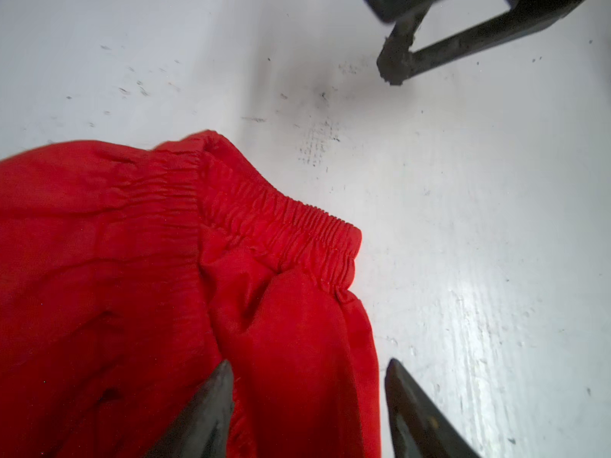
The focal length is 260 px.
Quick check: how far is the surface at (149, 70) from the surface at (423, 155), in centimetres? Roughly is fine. 26cm
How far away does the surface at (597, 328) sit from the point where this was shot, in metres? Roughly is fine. 0.14m
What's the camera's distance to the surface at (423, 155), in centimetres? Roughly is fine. 19cm
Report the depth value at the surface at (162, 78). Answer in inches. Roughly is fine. 9in
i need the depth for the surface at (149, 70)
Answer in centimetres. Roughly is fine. 25cm
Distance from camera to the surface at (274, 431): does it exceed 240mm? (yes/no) no
